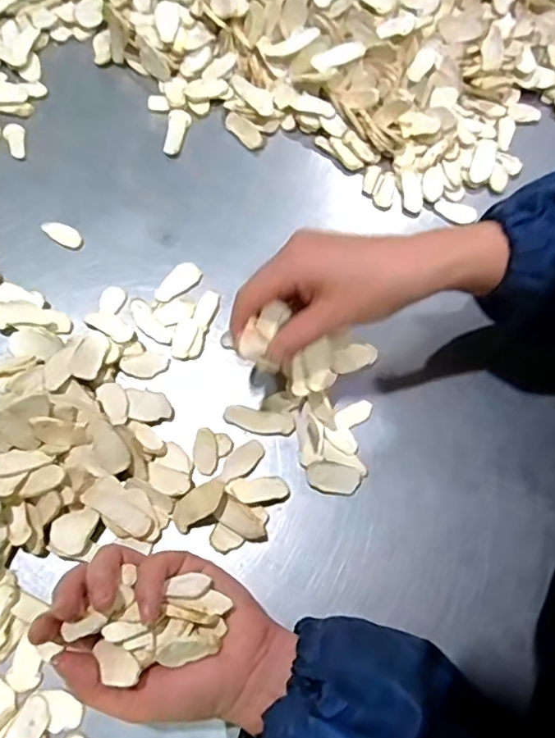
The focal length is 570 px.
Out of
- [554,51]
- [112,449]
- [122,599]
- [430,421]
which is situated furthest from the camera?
[554,51]

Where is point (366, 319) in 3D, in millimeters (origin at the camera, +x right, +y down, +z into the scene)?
(56, -31, 358)

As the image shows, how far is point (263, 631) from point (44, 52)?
0.541m

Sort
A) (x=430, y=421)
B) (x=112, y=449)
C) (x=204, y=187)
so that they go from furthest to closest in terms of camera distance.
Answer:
1. (x=204, y=187)
2. (x=430, y=421)
3. (x=112, y=449)

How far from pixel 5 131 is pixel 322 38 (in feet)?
0.949

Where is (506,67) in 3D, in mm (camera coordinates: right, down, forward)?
(210, -276, 524)

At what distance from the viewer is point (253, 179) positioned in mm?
492

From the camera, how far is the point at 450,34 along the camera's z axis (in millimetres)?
525

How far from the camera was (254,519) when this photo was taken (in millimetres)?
377

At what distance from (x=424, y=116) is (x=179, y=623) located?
44.1 cm

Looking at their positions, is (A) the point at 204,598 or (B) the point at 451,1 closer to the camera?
(A) the point at 204,598

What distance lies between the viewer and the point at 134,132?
1.680ft

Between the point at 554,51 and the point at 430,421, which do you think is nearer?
the point at 430,421

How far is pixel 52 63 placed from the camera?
1.755 ft

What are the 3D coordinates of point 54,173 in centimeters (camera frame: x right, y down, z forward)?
(-19.0, -16.7, 48.8)

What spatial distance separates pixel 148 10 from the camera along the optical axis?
0.542 meters

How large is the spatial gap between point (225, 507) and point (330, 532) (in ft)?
0.239

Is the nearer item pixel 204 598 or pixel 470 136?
pixel 204 598

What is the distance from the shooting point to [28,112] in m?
0.514

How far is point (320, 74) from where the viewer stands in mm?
494

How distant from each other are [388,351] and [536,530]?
16.2 centimetres

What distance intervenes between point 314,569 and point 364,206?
0.297 m

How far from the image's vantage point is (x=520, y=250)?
342mm
